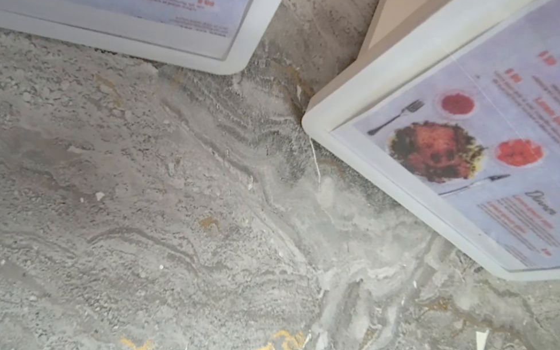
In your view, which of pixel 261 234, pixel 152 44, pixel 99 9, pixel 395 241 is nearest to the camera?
pixel 99 9

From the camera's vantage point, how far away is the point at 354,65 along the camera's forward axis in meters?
0.166

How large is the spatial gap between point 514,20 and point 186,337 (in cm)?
17.2

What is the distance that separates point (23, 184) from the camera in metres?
0.155

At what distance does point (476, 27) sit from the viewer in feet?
0.426

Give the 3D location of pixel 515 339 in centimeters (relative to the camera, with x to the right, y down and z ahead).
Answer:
(14.8, 9.8, 25.8)

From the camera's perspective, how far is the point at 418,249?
9.13 inches

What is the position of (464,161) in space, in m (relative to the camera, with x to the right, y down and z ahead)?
(0.082, -0.006, 0.182)

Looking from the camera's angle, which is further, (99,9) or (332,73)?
(332,73)

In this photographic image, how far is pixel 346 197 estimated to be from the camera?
0.215m

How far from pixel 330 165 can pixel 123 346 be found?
0.131 m

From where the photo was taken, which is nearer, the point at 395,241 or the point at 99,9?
the point at 99,9

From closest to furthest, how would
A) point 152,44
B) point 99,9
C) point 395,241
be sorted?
point 99,9, point 152,44, point 395,241

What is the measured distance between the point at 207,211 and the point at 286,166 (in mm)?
46

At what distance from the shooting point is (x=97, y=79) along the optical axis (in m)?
0.167

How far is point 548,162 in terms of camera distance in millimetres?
168

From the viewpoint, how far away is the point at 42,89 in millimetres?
159

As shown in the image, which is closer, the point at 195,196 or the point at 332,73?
the point at 195,196

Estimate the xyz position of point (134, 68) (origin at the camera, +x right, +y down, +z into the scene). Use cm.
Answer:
(-6.8, -4.6, 17.4)

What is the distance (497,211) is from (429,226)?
0.040 meters

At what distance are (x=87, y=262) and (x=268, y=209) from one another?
0.088 metres

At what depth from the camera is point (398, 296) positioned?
8.86 inches

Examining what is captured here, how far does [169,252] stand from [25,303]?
63 mm
